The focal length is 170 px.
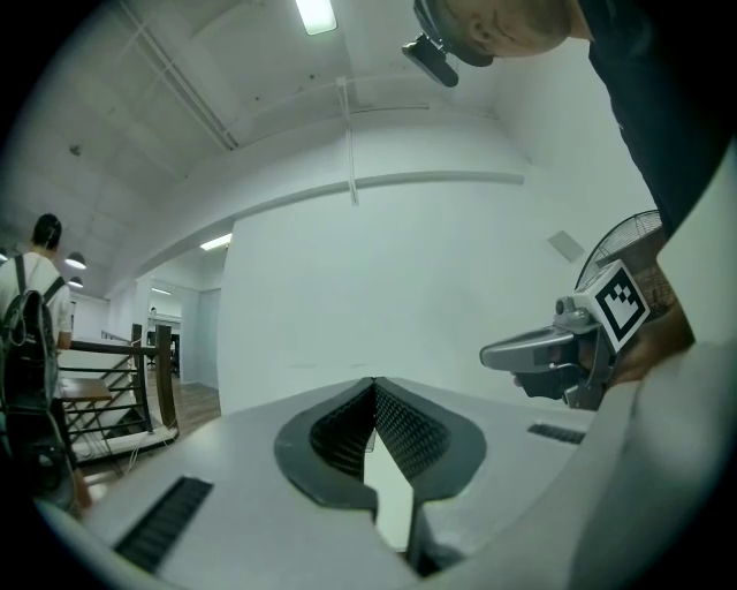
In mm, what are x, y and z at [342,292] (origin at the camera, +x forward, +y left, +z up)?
(915, 148, 6)

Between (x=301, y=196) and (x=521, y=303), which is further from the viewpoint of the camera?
(x=301, y=196)

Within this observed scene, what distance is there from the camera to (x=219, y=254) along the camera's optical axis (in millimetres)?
3133

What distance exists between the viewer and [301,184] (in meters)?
1.077

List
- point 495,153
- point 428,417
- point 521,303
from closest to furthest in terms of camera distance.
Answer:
point 428,417
point 521,303
point 495,153

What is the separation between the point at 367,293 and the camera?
894 millimetres

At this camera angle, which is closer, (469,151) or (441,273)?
(441,273)

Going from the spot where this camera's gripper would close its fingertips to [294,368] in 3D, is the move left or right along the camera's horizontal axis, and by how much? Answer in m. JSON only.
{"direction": "left", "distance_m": 0.421}

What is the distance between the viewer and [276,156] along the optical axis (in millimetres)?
1301

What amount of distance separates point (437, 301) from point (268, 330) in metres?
0.951

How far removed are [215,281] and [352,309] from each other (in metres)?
4.401

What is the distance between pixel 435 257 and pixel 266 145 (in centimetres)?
212.0

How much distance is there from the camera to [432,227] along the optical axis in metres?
0.933

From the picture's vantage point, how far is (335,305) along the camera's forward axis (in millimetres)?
903

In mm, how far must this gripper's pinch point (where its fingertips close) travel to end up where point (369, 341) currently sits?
749

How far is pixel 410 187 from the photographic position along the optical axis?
1.021m

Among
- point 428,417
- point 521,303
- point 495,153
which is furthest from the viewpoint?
point 495,153

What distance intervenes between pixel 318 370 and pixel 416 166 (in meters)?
1.381

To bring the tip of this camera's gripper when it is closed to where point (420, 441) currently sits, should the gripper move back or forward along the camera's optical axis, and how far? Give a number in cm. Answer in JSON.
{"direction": "back", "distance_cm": 4.7}

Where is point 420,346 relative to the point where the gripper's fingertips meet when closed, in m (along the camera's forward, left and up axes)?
(0.685, -0.234, -0.201)

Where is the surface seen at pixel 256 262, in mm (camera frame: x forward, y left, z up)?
(1054, 779, 212)

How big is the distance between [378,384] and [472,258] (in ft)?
3.180

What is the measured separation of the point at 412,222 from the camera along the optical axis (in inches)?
37.63

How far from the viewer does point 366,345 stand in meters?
0.833

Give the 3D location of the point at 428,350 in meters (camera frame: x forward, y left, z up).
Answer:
(0.785, -0.280, -0.276)

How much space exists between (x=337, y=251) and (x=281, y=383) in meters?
0.814

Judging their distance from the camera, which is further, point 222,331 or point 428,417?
point 222,331
